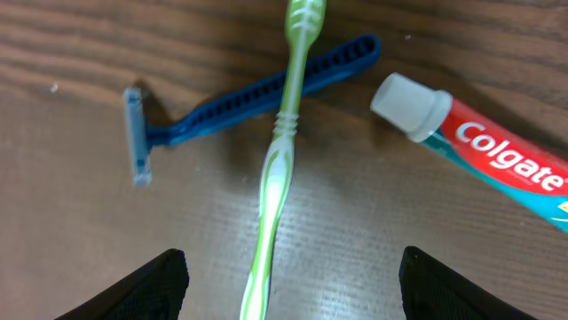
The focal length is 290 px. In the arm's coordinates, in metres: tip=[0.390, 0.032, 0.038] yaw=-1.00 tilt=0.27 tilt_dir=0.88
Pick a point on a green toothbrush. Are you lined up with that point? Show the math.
Green toothbrush: pixel (304, 34)
Spot straight below the gripper: (292, 210)
Error right in the image ≈ 0.004 m
Error up in the image ≈ 0.078 m
Image right, in the arm's axes = (cos(yaw), sin(yaw)) = (cos(-1.00), sin(-1.00)) = (0.540, -0.841)
Image up, in the arm's axes = (-sin(yaw), cos(yaw)) = (0.841, 0.540)
Move = error right * image right + error up * image up = 0.004 * (0.540, -0.841) + 0.078 * (0.841, 0.540) = (0.068, 0.039) m
Target = tip + move = (0.390, 0.032) + (0.068, 0.039) = (0.458, 0.071) m
Length of the move = sqrt(0.068^2 + 0.039^2) = 0.078 m
Lined up (within 0.02 m)? 0.078 >= 0.02, so no
